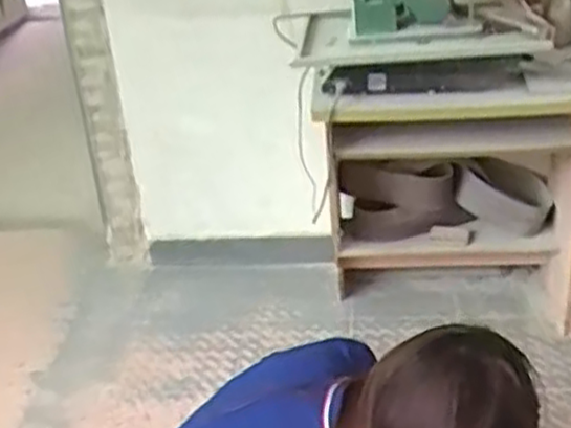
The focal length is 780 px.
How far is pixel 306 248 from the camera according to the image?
8.561 feet

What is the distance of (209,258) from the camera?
8.565 ft

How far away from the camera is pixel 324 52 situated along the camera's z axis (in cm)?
198.3

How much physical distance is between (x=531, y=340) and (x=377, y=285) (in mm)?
491

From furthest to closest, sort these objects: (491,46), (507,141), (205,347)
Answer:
(205,347) > (507,141) > (491,46)

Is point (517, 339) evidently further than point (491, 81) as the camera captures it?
Yes

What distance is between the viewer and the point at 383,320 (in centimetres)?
240.0

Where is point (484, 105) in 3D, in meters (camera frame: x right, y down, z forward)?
(0.496, -0.271, 1.921)

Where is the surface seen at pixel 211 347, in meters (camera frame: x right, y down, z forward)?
(-0.211, 0.382, 2.271)

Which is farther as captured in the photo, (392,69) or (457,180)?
(457,180)

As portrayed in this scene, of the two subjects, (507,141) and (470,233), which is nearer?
(507,141)

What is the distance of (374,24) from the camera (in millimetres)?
1878

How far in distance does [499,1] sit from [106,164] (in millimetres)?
1362

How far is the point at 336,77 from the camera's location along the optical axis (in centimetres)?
193.7

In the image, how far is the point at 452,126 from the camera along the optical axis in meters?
1.99

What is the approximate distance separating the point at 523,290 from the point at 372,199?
577 mm

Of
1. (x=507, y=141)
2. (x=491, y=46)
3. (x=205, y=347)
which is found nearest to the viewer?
(x=491, y=46)

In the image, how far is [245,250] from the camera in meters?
2.62

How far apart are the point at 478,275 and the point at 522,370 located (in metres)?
1.58

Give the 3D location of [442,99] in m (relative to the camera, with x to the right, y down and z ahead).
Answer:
(0.398, -0.289, 1.958)

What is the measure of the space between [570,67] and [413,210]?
1.996ft

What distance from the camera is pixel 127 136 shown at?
8.360ft

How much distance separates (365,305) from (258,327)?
33.4 cm
